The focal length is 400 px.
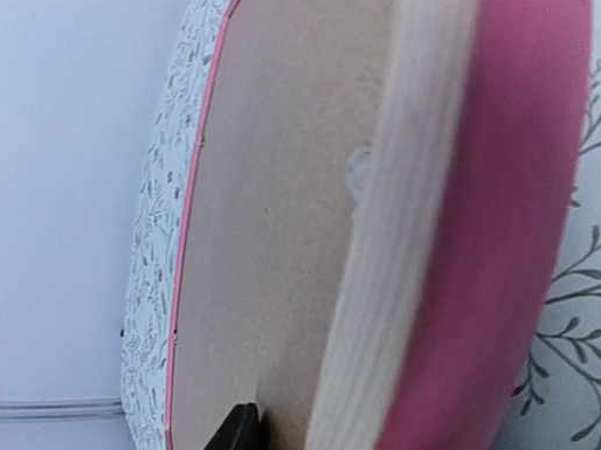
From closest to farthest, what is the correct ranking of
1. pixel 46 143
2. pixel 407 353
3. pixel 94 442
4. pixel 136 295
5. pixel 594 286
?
pixel 407 353, pixel 594 286, pixel 46 143, pixel 136 295, pixel 94 442

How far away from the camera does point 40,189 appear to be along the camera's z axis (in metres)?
0.511

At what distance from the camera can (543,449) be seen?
0.345ft

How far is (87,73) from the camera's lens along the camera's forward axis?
1.581 ft

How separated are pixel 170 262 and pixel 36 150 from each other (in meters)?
0.288

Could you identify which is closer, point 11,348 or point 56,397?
point 11,348

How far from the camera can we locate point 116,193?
579 mm

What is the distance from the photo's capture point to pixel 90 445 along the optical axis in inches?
24.43

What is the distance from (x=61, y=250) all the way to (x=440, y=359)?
655 mm

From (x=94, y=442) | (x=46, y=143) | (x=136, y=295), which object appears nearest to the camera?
(x=46, y=143)

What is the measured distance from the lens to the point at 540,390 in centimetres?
11.1

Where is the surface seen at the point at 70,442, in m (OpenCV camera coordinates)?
(-0.451, 0.419, 0.609)

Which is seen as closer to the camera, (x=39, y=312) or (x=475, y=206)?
(x=475, y=206)

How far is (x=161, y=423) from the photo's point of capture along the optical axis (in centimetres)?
45.5

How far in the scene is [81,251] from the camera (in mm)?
584

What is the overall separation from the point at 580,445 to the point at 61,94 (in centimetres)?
62.9

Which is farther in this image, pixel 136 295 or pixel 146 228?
pixel 136 295

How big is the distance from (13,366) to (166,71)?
595mm

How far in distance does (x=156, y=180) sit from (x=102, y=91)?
16.5cm

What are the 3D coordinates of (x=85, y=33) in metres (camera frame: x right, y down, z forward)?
(-0.302, -0.264, 0.457)

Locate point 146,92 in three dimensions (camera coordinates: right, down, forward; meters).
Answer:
(-0.229, -0.193, 0.538)

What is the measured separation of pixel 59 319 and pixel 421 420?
72.2 centimetres

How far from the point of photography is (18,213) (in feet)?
1.655
